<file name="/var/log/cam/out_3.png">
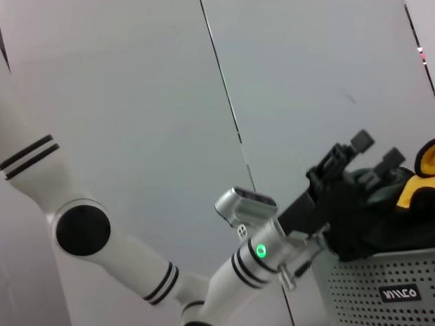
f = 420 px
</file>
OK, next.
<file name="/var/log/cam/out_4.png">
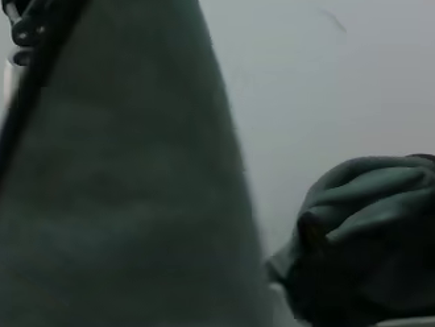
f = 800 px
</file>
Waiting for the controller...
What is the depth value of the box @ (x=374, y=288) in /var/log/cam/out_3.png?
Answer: 0.551 m
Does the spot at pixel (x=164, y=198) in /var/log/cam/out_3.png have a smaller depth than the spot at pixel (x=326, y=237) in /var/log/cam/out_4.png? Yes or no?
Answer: No
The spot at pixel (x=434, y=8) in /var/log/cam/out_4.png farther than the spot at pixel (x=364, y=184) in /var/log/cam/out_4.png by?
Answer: 0.230 m
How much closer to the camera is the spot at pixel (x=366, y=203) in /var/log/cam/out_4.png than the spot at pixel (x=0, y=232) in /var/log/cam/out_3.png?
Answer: 1.223 m
